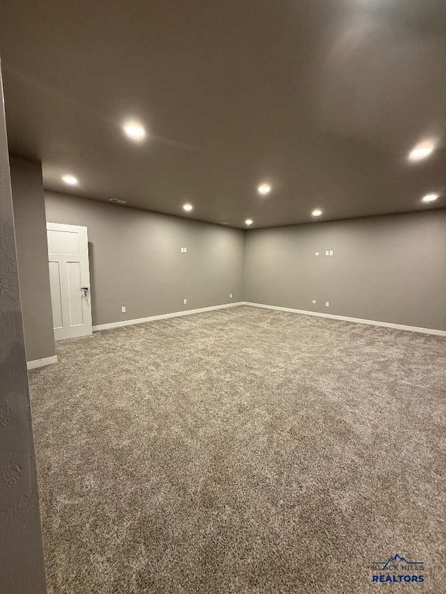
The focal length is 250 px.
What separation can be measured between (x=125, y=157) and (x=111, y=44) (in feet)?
4.93

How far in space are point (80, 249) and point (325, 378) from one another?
4.40m

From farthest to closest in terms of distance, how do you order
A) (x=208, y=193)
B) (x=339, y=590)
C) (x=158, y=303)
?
(x=158, y=303) → (x=208, y=193) → (x=339, y=590)

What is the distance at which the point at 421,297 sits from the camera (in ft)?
17.1

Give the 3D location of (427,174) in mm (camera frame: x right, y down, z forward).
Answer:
(2610, -1565, 3156)

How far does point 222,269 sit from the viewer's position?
748 cm

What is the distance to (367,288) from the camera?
5863mm

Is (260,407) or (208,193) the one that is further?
(208,193)

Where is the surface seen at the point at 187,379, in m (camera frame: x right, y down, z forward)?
(-0.41, 0.97, 2.88)

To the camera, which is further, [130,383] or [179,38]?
[130,383]

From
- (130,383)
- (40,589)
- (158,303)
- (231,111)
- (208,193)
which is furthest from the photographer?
(158,303)

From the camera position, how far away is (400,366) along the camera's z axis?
3.38 metres

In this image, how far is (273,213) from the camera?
5.61 metres

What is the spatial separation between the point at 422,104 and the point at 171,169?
8.18 feet

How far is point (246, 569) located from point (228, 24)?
257 centimetres

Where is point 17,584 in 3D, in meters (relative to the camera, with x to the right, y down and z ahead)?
(-0.52, 0.73, 0.63)

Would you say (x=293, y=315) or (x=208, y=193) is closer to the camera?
(x=208, y=193)

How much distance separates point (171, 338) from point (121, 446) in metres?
2.70

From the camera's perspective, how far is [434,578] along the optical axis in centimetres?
109

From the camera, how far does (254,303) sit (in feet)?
26.5

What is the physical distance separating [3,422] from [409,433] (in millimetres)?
2647

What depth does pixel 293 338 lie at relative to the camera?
15.2ft

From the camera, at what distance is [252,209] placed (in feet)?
17.4
